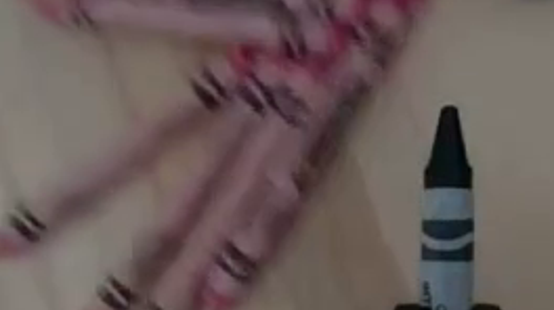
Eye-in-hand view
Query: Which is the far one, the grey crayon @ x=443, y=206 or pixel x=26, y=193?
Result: pixel x=26, y=193
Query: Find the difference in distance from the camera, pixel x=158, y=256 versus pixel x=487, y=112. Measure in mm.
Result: 27
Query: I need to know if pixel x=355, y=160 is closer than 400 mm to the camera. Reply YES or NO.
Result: YES
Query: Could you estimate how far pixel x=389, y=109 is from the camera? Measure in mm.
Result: 160
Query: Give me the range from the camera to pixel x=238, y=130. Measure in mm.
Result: 173
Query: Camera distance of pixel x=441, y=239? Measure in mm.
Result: 98
